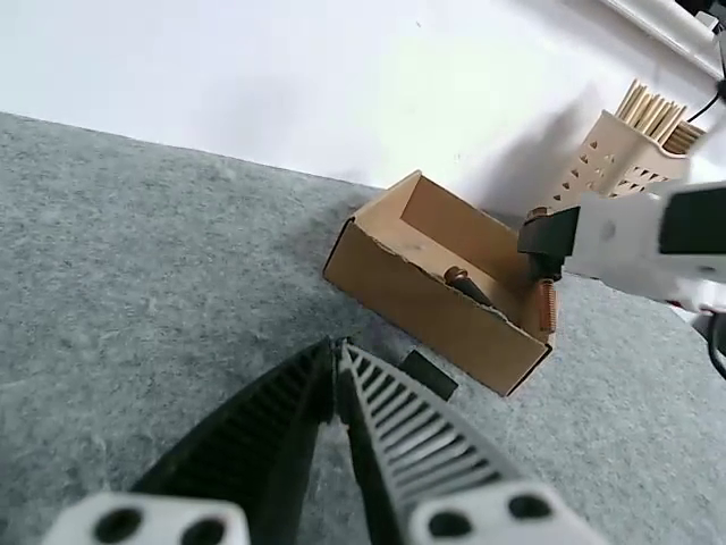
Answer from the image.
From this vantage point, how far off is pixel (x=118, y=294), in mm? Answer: 264 mm
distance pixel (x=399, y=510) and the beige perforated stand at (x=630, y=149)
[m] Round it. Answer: 0.49 m
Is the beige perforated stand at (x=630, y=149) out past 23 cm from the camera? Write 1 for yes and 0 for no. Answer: 1
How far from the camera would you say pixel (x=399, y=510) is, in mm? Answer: 77 mm
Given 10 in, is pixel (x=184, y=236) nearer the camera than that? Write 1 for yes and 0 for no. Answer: 0
